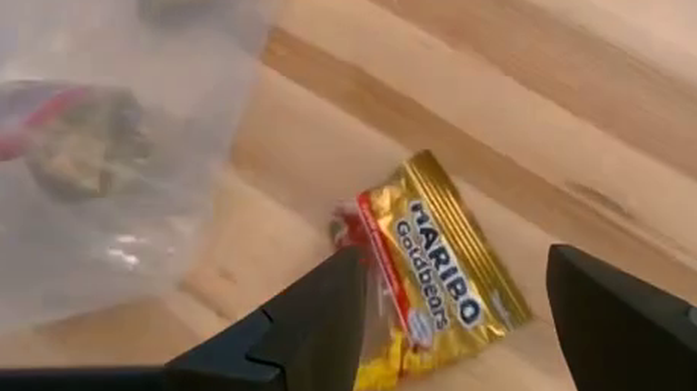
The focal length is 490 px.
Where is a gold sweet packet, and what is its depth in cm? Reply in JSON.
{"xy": [446, 308], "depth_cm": 17.8}
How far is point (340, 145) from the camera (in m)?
0.192
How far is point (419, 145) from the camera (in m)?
0.190
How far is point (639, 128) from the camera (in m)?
0.186
